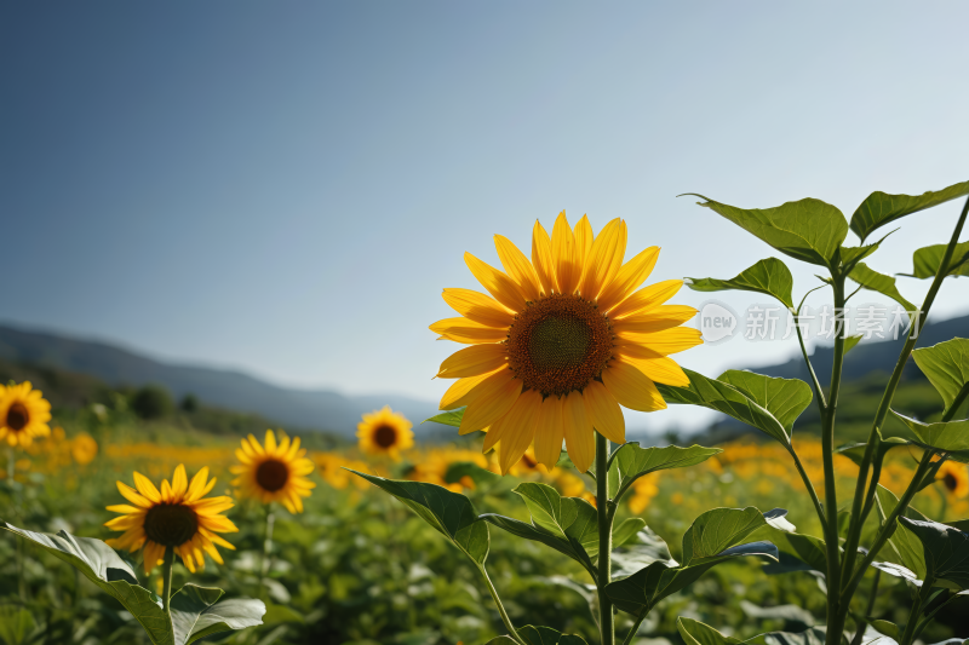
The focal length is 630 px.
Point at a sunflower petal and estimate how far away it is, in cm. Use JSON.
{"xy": [578, 431], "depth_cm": 45.2}
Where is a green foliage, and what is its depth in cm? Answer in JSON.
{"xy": [792, 228], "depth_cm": 42.8}
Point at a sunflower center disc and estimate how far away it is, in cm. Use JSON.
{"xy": [560, 344], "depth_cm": 46.4}
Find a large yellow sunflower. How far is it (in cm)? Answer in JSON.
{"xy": [562, 344], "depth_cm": 46.4}
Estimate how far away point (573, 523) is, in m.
0.458
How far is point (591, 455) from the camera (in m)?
0.442
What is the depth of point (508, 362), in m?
0.488
